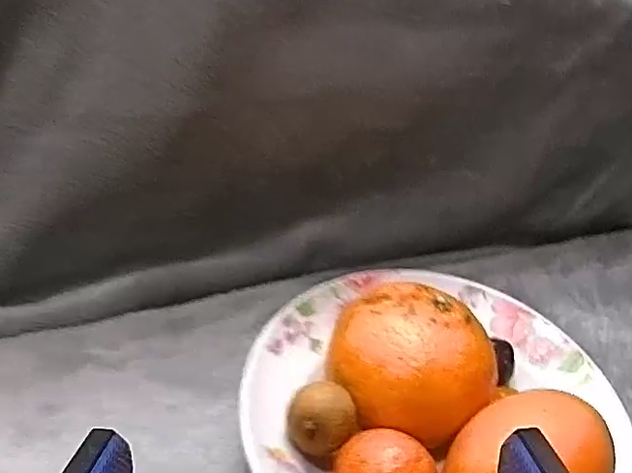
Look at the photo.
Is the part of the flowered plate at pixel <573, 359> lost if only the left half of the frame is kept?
yes
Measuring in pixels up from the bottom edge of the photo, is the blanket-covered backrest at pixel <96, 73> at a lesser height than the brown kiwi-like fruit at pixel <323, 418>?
no
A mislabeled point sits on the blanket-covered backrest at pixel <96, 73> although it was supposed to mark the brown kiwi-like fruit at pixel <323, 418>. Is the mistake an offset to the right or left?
left
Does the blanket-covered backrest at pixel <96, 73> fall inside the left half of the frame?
yes
